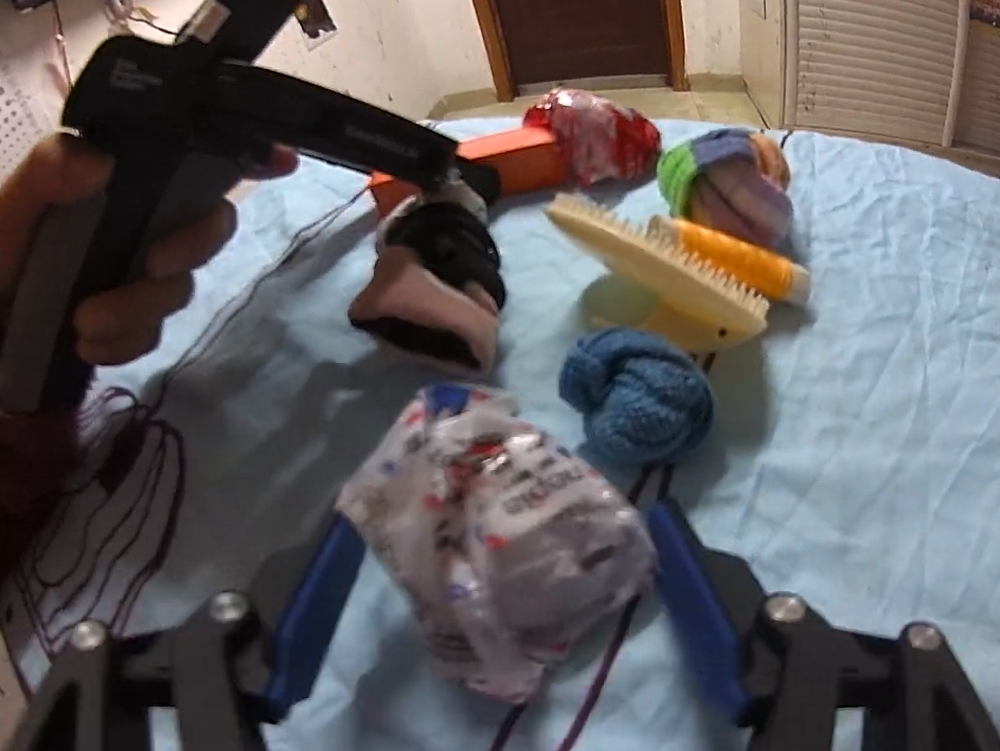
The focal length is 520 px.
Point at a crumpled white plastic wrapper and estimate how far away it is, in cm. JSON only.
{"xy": [497, 533], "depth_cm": 9.2}
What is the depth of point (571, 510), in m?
0.094
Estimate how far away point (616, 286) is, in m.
0.180
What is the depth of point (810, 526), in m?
0.111
